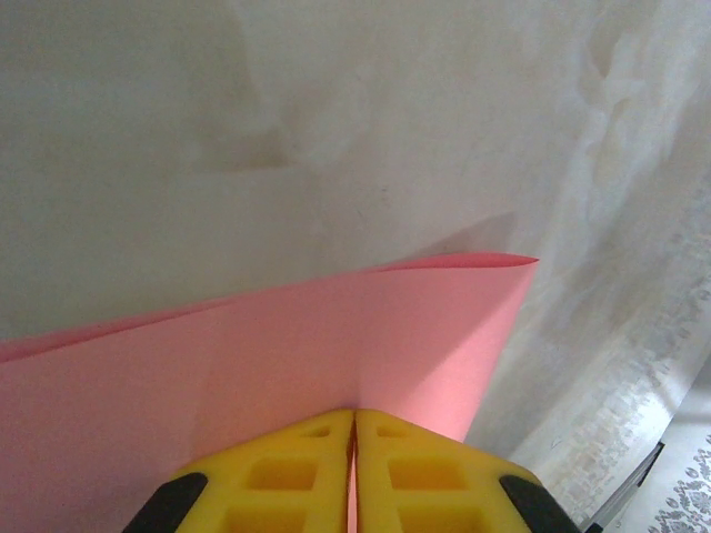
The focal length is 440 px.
(1) what depth is the point at x=309, y=148 at
Use inches. Answer in JSON.
Solution: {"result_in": 2.4}
(2) Can you tell how much farther the camera is from the point at x=463, y=325 than from the point at x=217, y=460 (inches)? Answer in JSON.
Solution: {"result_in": 1.4}
(3) Pick the farther one: the point at x=532, y=468 or the point at x=628, y=486. Answer in JSON.
Solution: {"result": "point at x=628, y=486"}
